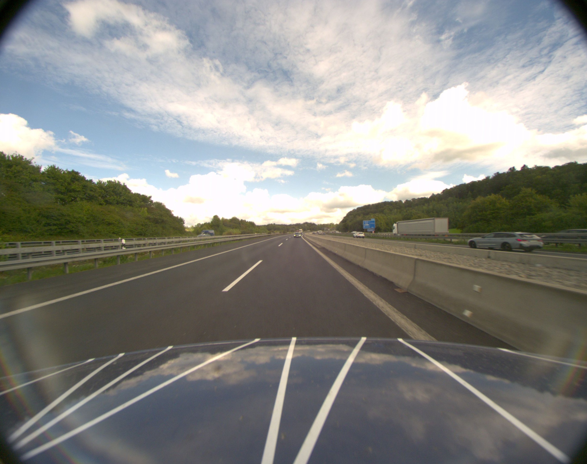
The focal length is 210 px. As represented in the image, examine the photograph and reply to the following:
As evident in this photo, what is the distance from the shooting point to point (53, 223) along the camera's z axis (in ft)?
86.8

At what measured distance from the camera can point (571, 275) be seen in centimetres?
400

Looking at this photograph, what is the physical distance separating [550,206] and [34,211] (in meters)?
73.2

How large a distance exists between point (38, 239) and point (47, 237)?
127 centimetres

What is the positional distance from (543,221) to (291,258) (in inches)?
1677

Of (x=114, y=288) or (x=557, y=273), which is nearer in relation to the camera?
(x=557, y=273)

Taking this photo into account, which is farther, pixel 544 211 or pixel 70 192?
pixel 70 192

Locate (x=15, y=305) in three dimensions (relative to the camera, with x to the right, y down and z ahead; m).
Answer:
(-7.03, 1.79, 5.20)

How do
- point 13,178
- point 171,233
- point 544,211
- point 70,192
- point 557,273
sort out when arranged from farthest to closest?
1. point 171,233
2. point 70,192
3. point 544,211
4. point 13,178
5. point 557,273

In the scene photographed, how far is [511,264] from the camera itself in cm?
511

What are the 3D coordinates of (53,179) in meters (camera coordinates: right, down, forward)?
(-38.36, -8.75, 32.73)

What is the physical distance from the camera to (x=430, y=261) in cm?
640

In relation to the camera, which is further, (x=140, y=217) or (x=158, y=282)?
(x=140, y=217)

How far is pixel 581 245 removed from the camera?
1223cm

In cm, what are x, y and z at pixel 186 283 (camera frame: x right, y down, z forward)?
(-371, 168, 705)

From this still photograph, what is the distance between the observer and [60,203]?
34787 millimetres

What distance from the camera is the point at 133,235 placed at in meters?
39.5

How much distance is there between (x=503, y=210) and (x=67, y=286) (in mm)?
59548

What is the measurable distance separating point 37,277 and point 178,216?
210 ft

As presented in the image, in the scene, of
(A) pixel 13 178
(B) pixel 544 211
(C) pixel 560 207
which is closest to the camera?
(A) pixel 13 178

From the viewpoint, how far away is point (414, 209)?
7895 cm

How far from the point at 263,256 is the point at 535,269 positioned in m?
12.2

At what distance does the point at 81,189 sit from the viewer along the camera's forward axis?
3540 cm
